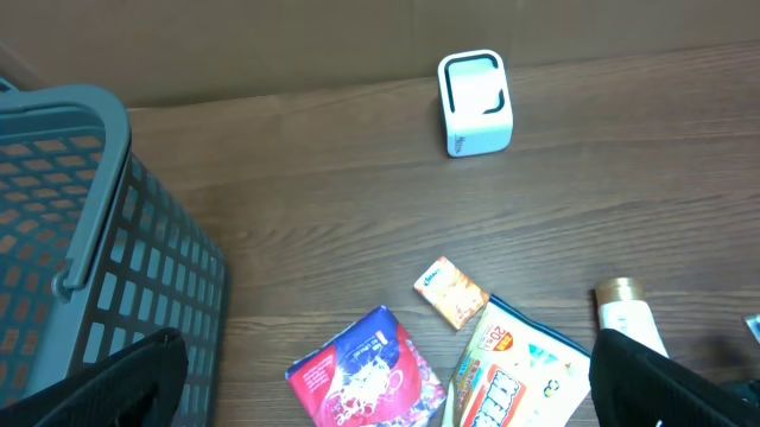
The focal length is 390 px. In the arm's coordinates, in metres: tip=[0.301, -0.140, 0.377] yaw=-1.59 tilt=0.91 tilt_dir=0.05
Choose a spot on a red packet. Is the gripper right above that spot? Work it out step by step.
Red packet: pixel (368, 380)
Going straight down, the gripper lands at: (406, 389)
Error right in the picture ≈ -0.039 m
Error up in the picture ≈ 0.009 m
Picture right, in the arm's axes = (cos(yaw), sin(yaw)) = (cos(-1.59), sin(-1.59)) = (-0.019, -1.000)
Picture up, in the arm's axes = (-sin(yaw), cos(yaw)) = (1.000, -0.019)
Move = error right · picture right + error up · picture up = -0.039 · (-0.019, -1.000) + 0.009 · (1.000, -0.019) = (0.010, 0.039) m
Target = tip + move = (0.301, -0.140) + (0.010, 0.039) = (0.311, -0.101) m
Distance to move = √(0.010² + 0.039²) = 0.040 m
Lined up (within 0.02 m)? 0.040 ≥ 0.02, so no
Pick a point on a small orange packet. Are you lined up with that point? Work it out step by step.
Small orange packet: pixel (451, 291)
Going straight down, the gripper lands at: (406, 389)
Error right in the picture ≈ 0.055 m
Error up in the picture ≈ 0.108 m
Picture right, in the arm's axes = (cos(yaw), sin(yaw)) = (cos(-1.59), sin(-1.59)) = (-0.019, -1.000)
Picture up, in the arm's axes = (-sin(yaw), cos(yaw)) = (1.000, -0.019)
Move = error right · picture right + error up · picture up = 0.055 · (-0.019, -1.000) + 0.108 · (1.000, -0.019) = (0.107, -0.057) m
Target = tip + move = (0.301, -0.140) + (0.107, -0.057) = (0.408, -0.197) m
Distance to move = √(0.107² + (-0.057)²) = 0.121 m
Lined up (within 0.02 m)? 0.121 ≥ 0.02, so no
